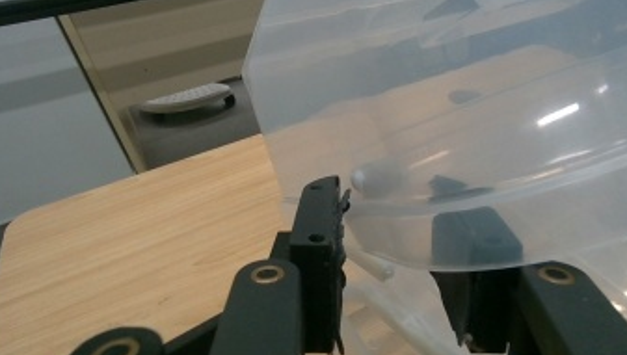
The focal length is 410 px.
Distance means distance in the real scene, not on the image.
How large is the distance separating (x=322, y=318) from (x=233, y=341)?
0.092 feet

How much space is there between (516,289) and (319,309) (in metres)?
0.04

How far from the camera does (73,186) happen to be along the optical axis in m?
1.30

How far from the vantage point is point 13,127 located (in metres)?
1.19

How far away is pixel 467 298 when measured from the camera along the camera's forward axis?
0.08 meters

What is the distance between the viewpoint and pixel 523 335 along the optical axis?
7.2cm

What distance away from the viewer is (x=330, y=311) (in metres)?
0.08

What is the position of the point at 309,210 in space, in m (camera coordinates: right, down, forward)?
(-0.001, 0.008, 0.094)

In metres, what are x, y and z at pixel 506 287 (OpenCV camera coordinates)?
(0.039, 0.022, 0.077)

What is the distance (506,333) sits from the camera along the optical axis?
0.08 metres

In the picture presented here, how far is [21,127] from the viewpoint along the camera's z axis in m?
1.20

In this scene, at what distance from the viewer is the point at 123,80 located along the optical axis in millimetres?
1114

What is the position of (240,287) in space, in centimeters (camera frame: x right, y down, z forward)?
(-1.2, 1.9, 7.1)

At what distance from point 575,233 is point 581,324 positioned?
0.02 metres

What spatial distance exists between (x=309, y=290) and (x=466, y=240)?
0.111 feet

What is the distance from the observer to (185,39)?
3.717ft
